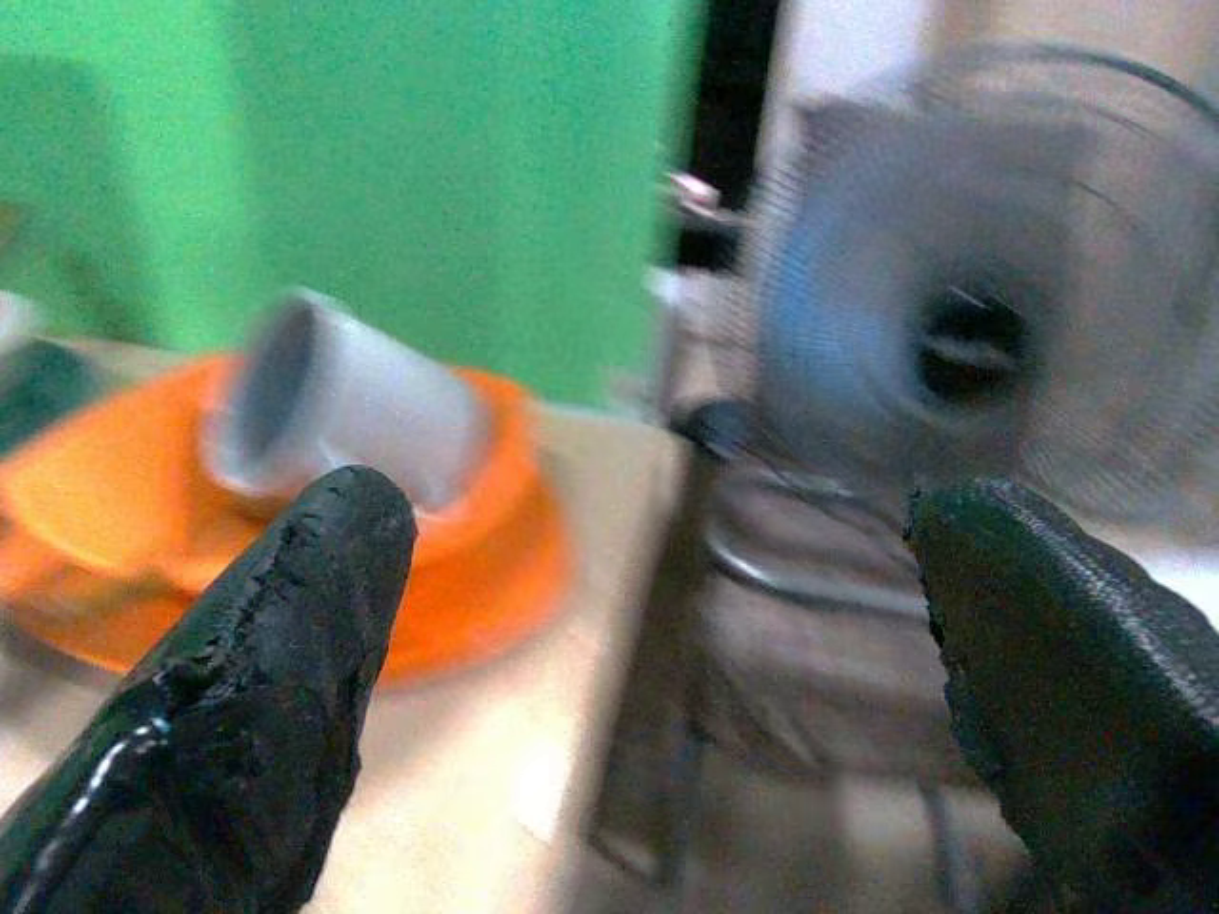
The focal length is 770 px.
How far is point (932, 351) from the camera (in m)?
0.640
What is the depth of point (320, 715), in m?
0.070
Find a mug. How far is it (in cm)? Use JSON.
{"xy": [345, 400], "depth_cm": 28.8}
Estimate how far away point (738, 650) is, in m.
0.700
